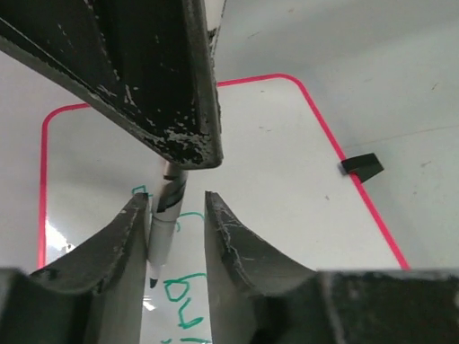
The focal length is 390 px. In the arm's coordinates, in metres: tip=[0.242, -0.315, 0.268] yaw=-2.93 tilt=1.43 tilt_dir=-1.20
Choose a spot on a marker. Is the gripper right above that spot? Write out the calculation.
Marker: at (170, 195)
Going straight down, the gripper lands at: (426, 277)
Gap right in the image ≈ 0.019 m (measured parallel to the ground, though from here the point appears left of the landing spot)
Gap up in the image ≈ -0.008 m (measured parallel to the ground, though from here the point appears above the landing spot)
Image right, in the arm's axes = (cos(yaw), sin(yaw)) = (cos(-2.93), sin(-2.93)) = (-0.978, -0.210)
Image up, in the arm's axes = (-sin(yaw), cos(yaw)) = (0.210, -0.978)
Move = gap right * image right + gap up * image up = 0.019 * (-0.978, -0.210) + (-0.008) * (0.210, -0.978) = (-0.020, 0.004) m
New position = tip + move = (0.242, -0.315) + (-0.020, 0.004) = (0.222, -0.311) m
Length of the move = sqrt((-0.020)^2 + 0.004^2) = 0.02040 m
Lined up (within 0.02 m)? 0.02040 >= 0.02, so no
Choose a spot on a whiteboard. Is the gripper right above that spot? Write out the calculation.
Whiteboard: at (304, 207)
Going straight down, the gripper lands at: (426, 277)
Gap right in the image ≈ -0.059 m
Gap up in the image ≈ 0.060 m
Image right, in the arm's axes = (cos(yaw), sin(yaw)) = (cos(-2.93), sin(-2.93)) = (-0.978, -0.210)
Image up, in the arm's axes = (-sin(yaw), cos(yaw)) = (0.210, -0.978)
Move = gap right * image right + gap up * image up = -0.059 * (-0.978, -0.210) + 0.060 * (0.210, -0.978) = (0.070, -0.046) m
New position = tip + move = (0.242, -0.315) + (0.070, -0.046) = (0.312, -0.361) m
Length of the move = sqrt(0.070^2 + (-0.046)^2) = 0.084 m
Lined up (within 0.02 m)? 0.084 >= 0.02, so no
